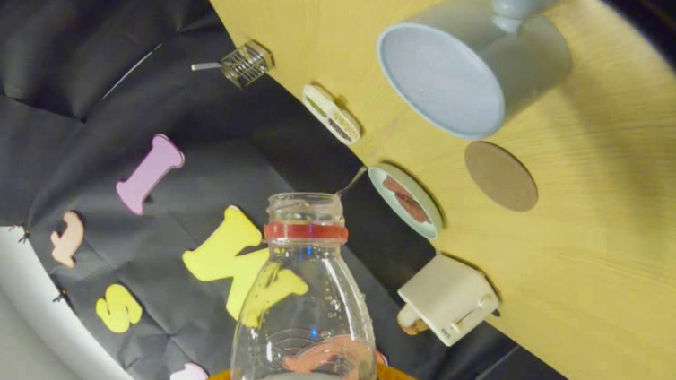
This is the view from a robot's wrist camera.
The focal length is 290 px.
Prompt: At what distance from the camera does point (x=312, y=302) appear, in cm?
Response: About 9.0 centimeters from the camera.

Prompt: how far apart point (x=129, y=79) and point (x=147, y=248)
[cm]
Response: 74.9 centimeters or so.

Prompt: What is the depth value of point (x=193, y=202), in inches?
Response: 32.2 inches from the camera.

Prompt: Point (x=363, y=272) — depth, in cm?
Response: Close to 77.1 centimeters.

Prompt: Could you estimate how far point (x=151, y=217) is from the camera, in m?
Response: Its depth is about 0.831 meters.

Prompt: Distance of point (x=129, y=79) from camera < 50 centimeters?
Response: nope

